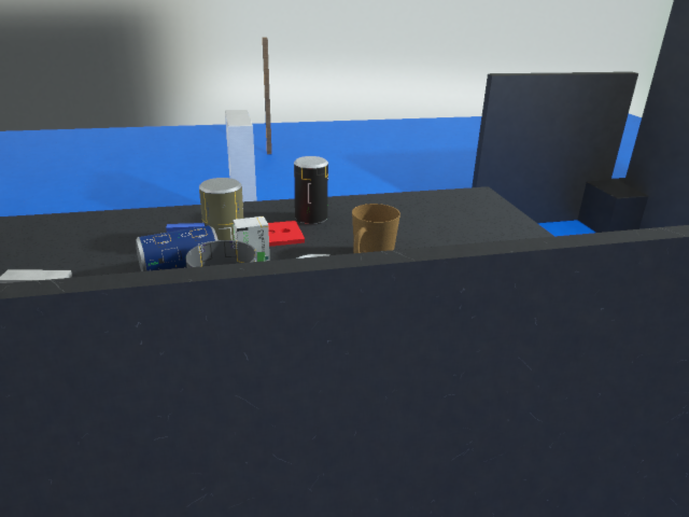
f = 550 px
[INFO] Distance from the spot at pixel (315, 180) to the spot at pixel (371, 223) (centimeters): 19.3 cm
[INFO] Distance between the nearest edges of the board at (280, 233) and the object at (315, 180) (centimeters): 0.9 cm
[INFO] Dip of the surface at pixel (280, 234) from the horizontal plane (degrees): 4 degrees
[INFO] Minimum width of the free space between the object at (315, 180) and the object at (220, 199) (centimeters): 11.8 cm
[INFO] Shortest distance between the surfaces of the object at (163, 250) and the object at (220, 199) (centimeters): 2.3 cm
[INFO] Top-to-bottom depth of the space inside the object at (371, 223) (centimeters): 7.3 cm
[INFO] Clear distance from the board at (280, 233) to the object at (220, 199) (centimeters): 3.1 cm
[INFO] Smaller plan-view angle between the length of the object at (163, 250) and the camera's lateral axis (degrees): 27 degrees
